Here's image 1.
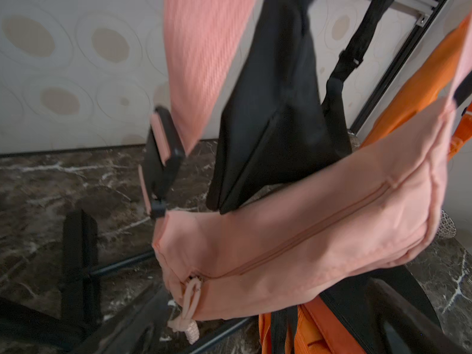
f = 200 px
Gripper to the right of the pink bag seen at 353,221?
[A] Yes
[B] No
B
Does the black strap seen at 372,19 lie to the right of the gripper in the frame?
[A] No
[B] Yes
B
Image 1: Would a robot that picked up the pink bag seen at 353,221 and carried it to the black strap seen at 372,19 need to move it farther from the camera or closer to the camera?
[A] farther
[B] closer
A
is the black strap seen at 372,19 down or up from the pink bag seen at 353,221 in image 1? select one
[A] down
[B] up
B
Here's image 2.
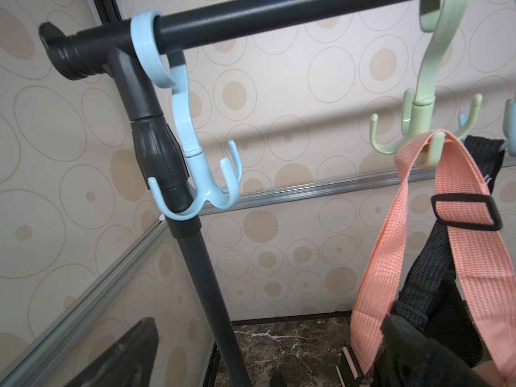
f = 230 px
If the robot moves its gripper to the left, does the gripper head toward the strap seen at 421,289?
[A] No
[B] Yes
A
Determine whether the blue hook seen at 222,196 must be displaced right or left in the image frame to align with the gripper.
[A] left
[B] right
B
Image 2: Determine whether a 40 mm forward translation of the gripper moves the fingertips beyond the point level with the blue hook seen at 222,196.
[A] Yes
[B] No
B
